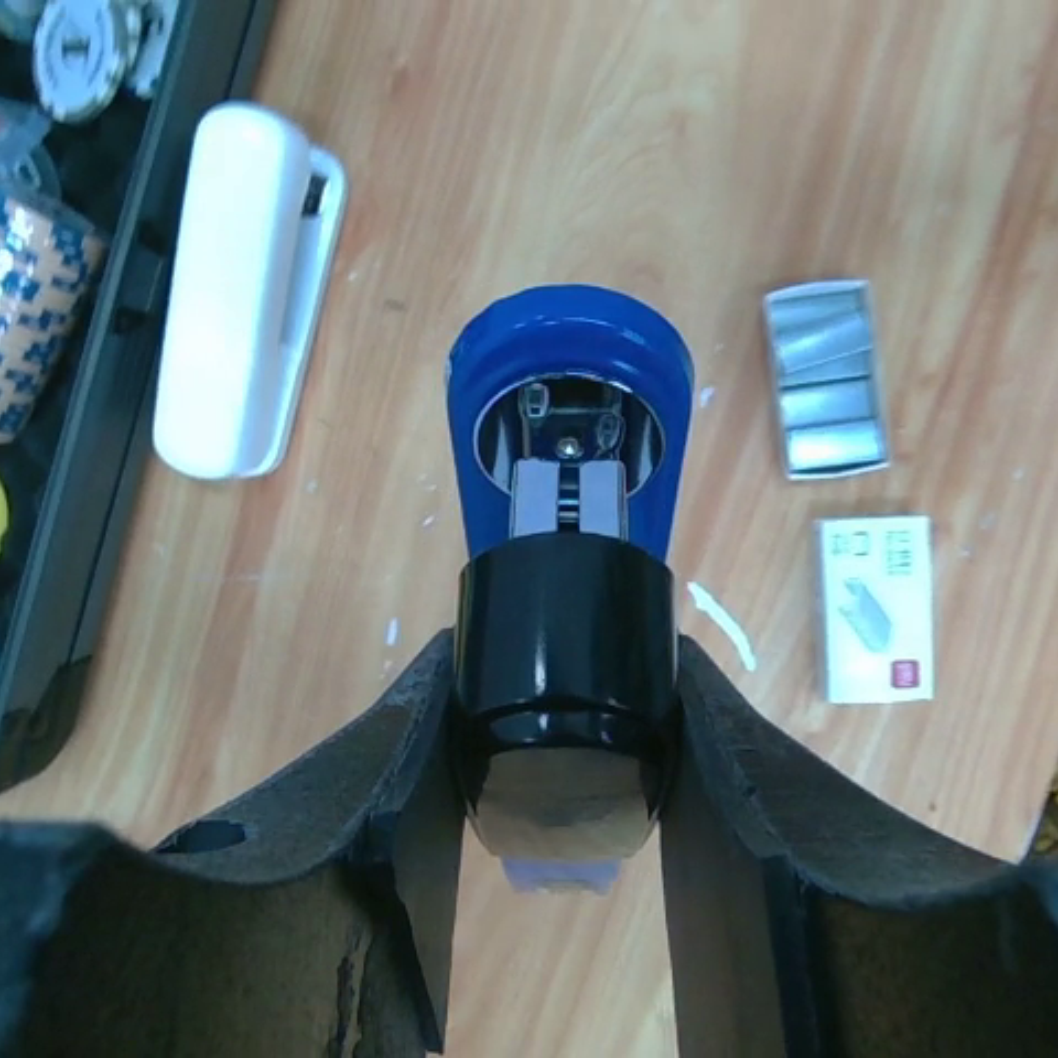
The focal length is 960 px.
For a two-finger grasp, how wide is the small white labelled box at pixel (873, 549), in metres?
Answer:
0.031 metres
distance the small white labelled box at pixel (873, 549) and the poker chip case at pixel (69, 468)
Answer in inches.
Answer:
9.1 inches
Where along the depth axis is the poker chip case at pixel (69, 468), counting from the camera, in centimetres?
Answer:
27.0 centimetres
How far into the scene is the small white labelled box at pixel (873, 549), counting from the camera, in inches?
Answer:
10.9 inches
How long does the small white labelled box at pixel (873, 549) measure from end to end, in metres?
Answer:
0.054 metres
